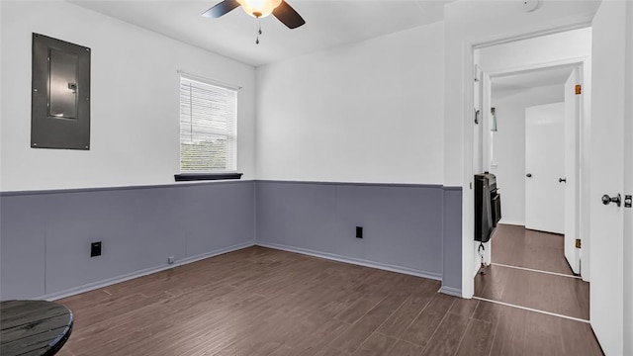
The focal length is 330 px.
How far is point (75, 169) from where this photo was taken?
9.59 feet

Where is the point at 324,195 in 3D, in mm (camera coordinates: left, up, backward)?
(-103, -212, -4059)

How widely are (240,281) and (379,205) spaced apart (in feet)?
5.38

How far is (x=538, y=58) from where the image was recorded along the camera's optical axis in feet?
10.4

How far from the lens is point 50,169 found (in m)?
2.78

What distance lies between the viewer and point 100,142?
3074 mm

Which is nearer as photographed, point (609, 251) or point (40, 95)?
point (609, 251)

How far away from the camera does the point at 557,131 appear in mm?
5332

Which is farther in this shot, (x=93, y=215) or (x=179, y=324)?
(x=93, y=215)

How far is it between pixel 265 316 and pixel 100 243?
1.78 metres

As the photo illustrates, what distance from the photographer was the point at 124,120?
325cm

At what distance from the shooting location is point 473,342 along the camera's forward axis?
207cm

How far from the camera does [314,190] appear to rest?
4148 mm

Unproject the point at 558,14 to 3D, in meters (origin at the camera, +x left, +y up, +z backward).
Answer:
(-1.71, 1.16, -2.35)

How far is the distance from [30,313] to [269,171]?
348 centimetres

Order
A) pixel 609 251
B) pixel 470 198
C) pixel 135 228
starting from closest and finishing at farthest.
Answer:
pixel 609 251 → pixel 470 198 → pixel 135 228

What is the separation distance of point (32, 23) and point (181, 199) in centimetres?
199

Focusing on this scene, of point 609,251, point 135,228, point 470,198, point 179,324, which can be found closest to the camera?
point 609,251

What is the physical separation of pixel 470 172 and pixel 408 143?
775 mm

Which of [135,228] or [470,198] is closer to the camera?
[470,198]

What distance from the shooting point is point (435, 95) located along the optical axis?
3260 mm

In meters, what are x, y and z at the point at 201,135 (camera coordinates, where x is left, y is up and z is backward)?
(1.40, 0.51, -4.04)

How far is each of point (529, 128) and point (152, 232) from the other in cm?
599
